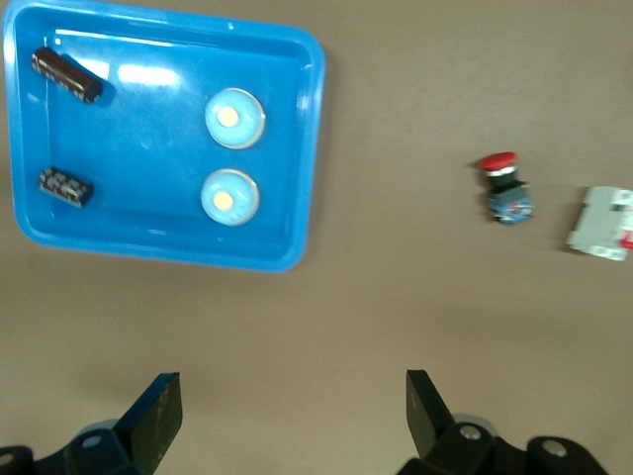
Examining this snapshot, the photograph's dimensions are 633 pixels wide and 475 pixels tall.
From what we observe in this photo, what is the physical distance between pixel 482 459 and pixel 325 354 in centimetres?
42.4

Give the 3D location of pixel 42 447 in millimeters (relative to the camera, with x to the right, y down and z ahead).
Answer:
(-394, 297, 541)

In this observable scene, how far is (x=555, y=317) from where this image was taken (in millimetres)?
493

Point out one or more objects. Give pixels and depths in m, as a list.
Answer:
- tray (149, 129): 0.440 m

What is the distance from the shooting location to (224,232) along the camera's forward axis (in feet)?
1.530

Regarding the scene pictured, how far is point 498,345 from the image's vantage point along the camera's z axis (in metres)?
0.502

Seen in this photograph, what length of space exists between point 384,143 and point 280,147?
12.1cm

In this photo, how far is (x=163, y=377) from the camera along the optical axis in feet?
0.466

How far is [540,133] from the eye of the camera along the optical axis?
441mm

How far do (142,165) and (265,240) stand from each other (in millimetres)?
169

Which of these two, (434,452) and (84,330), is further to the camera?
(84,330)

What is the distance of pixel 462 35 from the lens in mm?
418

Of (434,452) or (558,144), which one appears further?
(558,144)

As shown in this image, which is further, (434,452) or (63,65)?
(63,65)

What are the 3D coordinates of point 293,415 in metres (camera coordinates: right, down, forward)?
(-0.035, 0.243, 0.526)

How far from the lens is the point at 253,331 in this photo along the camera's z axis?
0.498m

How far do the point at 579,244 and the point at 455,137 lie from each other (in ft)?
0.633

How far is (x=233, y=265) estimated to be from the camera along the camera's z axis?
44.6 cm
